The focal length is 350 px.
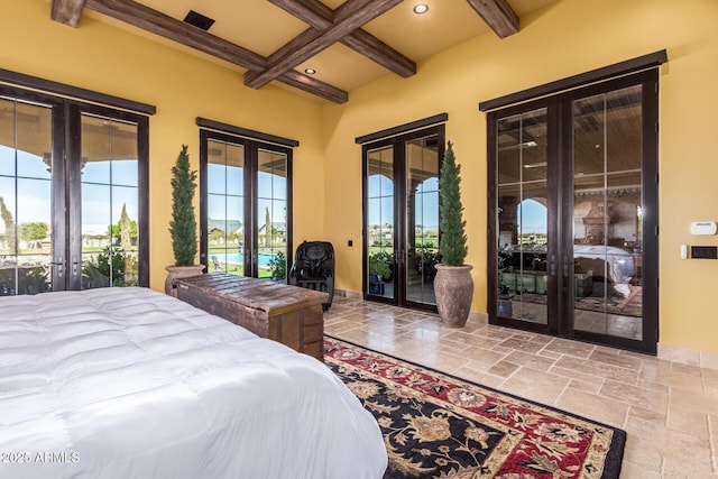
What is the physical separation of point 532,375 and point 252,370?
264cm

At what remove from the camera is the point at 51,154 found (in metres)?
3.94

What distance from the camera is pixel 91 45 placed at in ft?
13.6

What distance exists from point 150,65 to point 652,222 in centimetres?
616

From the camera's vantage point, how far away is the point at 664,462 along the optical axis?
70.4 inches

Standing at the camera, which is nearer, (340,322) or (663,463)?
(663,463)

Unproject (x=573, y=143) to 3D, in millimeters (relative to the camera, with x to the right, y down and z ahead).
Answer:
(2389, -1073, 3848)

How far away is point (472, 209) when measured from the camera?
4.68 m

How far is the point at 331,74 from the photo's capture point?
567 centimetres

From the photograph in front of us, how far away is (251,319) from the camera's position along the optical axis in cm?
225

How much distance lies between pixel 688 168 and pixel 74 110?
6467 millimetres

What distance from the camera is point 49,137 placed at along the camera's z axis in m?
3.95

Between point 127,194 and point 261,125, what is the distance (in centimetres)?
236

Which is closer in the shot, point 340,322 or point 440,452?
point 440,452

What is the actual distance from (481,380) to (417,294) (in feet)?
8.62

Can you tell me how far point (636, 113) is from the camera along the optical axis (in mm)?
3459

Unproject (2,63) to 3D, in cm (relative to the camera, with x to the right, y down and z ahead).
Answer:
(-374, -185, 364)

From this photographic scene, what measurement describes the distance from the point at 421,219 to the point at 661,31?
129 inches

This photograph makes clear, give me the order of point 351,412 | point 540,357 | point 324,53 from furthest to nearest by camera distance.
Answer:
point 324,53 → point 540,357 → point 351,412

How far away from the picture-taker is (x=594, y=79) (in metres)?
3.65

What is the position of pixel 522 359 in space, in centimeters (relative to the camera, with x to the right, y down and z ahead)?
(153, 113, 324)

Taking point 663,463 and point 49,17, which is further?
point 49,17

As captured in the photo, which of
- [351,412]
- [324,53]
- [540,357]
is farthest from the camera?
[324,53]
